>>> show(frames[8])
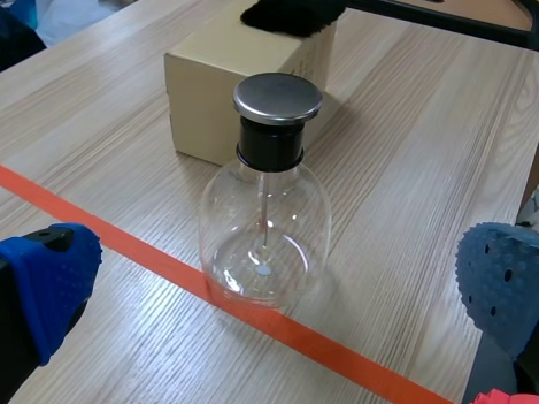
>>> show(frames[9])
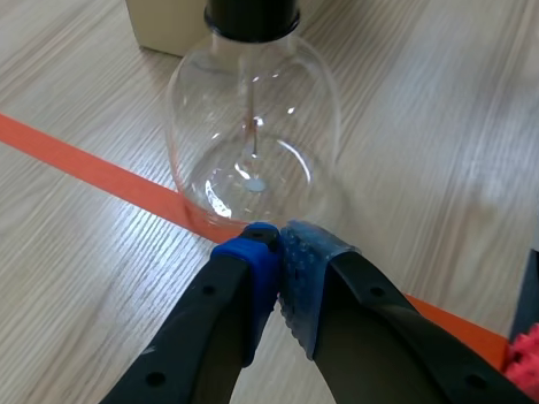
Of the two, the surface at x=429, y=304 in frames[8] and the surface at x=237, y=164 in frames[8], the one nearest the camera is the surface at x=237, y=164 in frames[8].
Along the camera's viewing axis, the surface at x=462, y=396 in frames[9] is 2.5 in out.
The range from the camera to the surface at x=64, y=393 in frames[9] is 8.3 in.
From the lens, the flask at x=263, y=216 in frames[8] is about 11.2 in away.
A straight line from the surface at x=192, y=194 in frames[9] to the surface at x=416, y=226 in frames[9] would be 5.3 in long.
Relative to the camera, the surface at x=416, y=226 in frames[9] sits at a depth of 10.6 in.
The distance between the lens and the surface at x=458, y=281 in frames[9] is 9.8 in.
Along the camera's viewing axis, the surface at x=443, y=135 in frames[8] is 19.1 in out.
